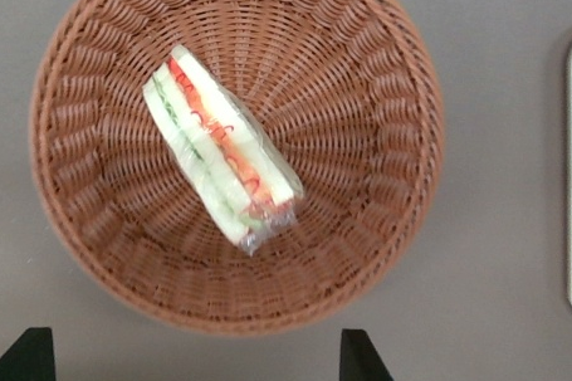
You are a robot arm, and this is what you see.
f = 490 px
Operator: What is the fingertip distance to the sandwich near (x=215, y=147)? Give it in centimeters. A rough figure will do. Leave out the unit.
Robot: 15
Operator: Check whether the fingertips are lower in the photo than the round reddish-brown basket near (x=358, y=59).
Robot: yes
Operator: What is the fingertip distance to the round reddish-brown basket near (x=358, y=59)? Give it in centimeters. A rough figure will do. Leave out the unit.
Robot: 27
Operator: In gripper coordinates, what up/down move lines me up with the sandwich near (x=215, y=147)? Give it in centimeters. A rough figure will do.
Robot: up: 5
